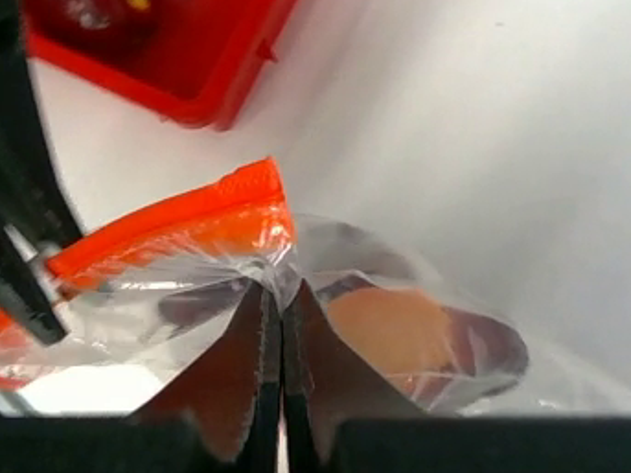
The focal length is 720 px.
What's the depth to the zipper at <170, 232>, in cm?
~14.7 cm
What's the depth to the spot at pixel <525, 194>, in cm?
~44.0 cm
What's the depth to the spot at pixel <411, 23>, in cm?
~47.1 cm
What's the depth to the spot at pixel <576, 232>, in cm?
~43.1 cm
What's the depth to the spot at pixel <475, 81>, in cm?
~45.6 cm
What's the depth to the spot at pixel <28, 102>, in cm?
~15.6 cm
